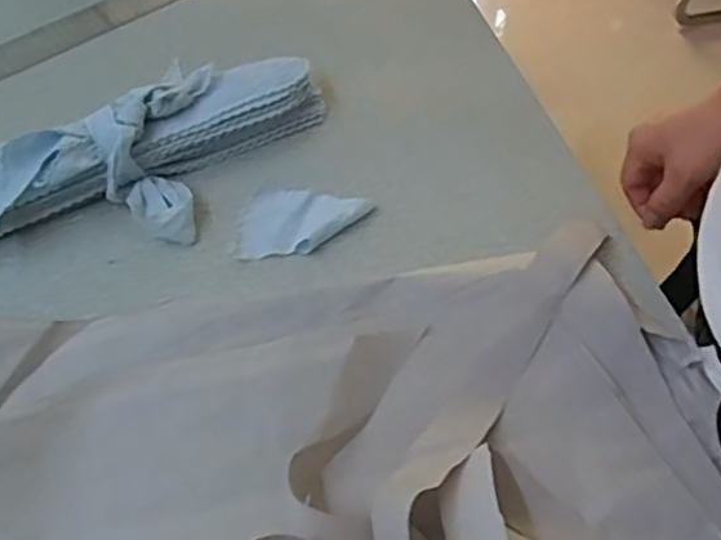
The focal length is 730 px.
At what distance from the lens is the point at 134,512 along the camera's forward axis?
448 millimetres

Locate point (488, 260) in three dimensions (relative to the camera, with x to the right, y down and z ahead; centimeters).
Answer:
(9.3, -0.8, 55.3)

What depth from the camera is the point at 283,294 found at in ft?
1.756

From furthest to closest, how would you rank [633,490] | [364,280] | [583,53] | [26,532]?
[583,53], [364,280], [633,490], [26,532]

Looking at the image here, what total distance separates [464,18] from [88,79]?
1.694 feet

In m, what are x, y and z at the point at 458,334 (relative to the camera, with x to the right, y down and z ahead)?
(0.066, 0.043, 0.512)

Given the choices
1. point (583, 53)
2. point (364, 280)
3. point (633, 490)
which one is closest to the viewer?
point (633, 490)

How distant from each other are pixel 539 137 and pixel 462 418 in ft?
2.211

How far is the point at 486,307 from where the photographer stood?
520mm

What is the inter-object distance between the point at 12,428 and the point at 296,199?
0.270 metres

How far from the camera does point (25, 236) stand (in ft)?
1.854

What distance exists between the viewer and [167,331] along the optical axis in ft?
1.680

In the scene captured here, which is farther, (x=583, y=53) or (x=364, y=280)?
(x=583, y=53)

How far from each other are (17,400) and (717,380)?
459mm

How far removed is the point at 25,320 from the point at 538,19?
7.925 ft

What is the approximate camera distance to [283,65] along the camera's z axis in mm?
646

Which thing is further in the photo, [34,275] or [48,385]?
[34,275]

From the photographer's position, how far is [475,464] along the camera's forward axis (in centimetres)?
44.4

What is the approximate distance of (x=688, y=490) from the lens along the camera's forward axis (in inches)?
18.65

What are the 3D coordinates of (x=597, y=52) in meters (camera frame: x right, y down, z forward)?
(0.778, -0.724, 2.447)

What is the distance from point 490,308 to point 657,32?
6.997 ft

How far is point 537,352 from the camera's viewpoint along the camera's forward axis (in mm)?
508

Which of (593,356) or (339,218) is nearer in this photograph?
(593,356)
